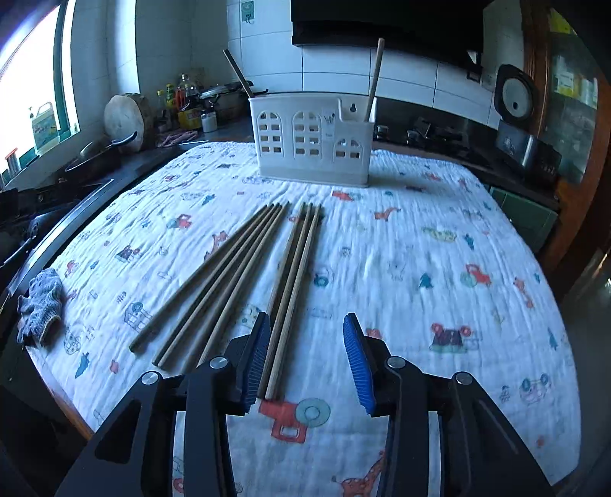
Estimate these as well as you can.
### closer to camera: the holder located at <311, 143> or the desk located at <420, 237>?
the desk

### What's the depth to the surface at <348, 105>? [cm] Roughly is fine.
roughly 32 centimetres

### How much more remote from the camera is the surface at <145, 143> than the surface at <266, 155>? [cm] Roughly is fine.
roughly 36 centimetres

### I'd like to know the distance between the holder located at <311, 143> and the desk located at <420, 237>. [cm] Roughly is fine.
roughly 21 centimetres

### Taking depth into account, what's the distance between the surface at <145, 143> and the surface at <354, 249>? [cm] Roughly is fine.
roughly 98 centimetres

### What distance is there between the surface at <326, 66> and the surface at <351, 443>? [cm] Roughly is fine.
roughly 128 centimetres

